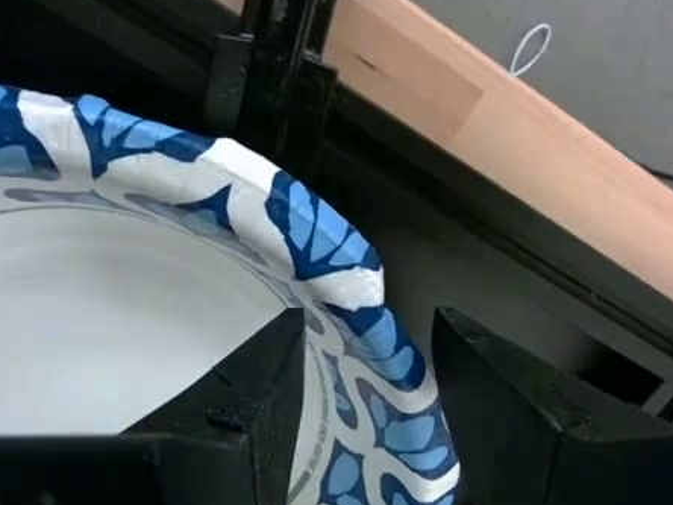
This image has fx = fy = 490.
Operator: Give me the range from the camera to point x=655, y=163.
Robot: Depth: 0.98 metres.
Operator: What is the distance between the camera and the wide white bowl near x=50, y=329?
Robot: 0.13 metres from the camera.
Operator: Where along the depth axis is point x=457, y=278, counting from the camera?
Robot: The depth is 0.14 metres.
